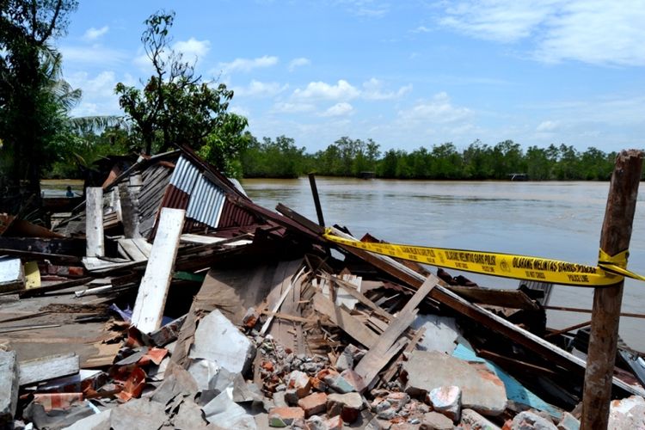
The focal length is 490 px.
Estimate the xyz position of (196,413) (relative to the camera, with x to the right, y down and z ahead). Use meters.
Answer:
(-1.05, 1.66, 4.12)

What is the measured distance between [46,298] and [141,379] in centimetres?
345

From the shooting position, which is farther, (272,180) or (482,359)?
(272,180)

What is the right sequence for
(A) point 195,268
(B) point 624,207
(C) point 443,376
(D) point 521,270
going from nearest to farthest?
1. (B) point 624,207
2. (D) point 521,270
3. (C) point 443,376
4. (A) point 195,268

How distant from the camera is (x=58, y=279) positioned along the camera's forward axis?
799 centimetres

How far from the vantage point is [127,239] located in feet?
29.7

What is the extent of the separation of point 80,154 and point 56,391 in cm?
2167

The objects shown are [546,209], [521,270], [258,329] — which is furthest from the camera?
[546,209]

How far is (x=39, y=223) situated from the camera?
14.4 m

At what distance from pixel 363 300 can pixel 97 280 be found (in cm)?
396

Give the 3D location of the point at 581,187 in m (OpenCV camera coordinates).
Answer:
(35.29, -3.80, 67.12)

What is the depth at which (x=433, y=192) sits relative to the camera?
53500mm

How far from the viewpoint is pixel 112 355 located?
4996 mm

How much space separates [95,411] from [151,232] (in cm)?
573

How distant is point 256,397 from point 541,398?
2941 millimetres

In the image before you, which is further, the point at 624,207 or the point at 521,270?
the point at 521,270

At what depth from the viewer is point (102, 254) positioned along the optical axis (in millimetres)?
8375

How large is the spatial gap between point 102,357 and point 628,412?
4937mm

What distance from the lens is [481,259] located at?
4152mm

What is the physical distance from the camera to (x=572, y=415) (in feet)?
14.3

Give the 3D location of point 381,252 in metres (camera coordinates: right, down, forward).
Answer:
(0.65, 0.42, 5.47)

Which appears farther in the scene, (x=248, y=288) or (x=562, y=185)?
(x=562, y=185)

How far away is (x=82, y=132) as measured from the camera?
22.4 meters
